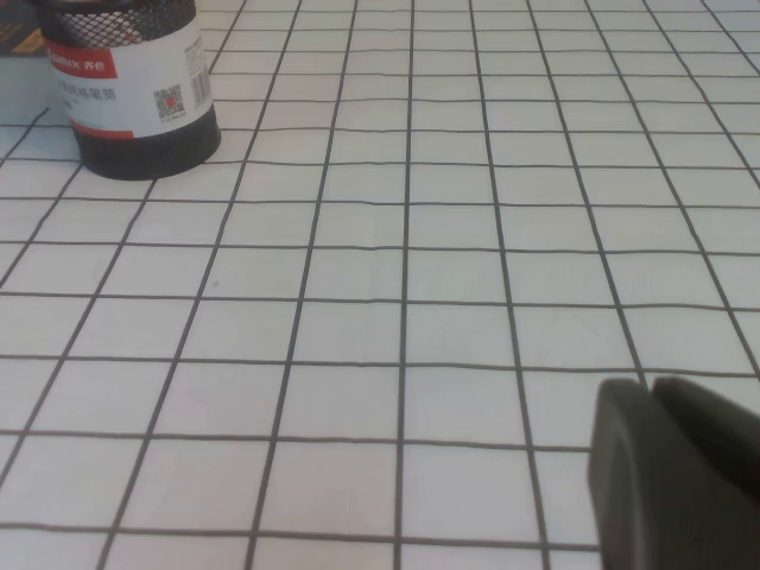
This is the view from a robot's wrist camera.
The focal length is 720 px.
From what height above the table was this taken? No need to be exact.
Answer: 224 mm
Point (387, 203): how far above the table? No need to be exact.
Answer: 0 mm
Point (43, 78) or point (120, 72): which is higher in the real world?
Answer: Point (120, 72)
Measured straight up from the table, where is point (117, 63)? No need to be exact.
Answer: 68 mm
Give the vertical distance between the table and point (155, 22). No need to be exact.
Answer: 84 mm
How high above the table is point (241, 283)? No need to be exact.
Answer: 0 mm
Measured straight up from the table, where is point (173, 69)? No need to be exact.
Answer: 59 mm
